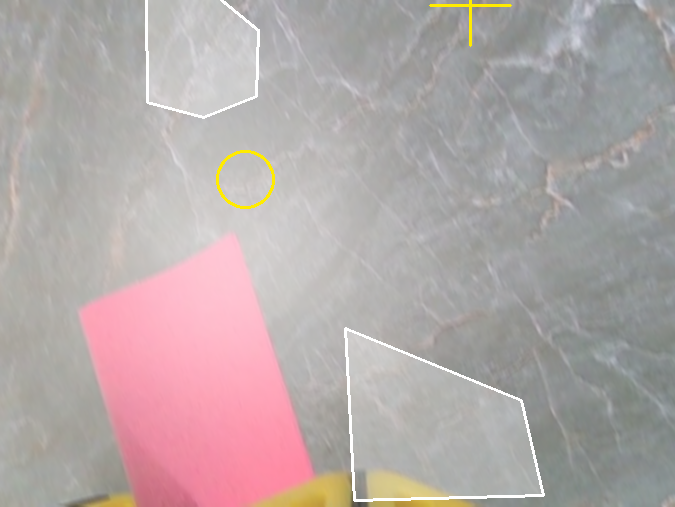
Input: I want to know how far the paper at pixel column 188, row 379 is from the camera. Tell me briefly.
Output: The camera is 217 mm from the paper at pixel column 188, row 379.
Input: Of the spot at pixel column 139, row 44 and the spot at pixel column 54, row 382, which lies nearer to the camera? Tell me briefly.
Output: Should be the spot at pixel column 139, row 44.
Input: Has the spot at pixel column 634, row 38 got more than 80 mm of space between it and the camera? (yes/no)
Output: yes
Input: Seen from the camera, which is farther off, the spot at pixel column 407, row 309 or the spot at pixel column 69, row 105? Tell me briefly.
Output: The spot at pixel column 69, row 105 is further.
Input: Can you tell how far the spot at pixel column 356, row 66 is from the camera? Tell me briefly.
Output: Somewhere near 154 mm.
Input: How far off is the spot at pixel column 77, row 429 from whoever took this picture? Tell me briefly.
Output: Around 298 mm.
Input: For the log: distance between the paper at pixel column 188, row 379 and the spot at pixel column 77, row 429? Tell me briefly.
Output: I get 122 mm.
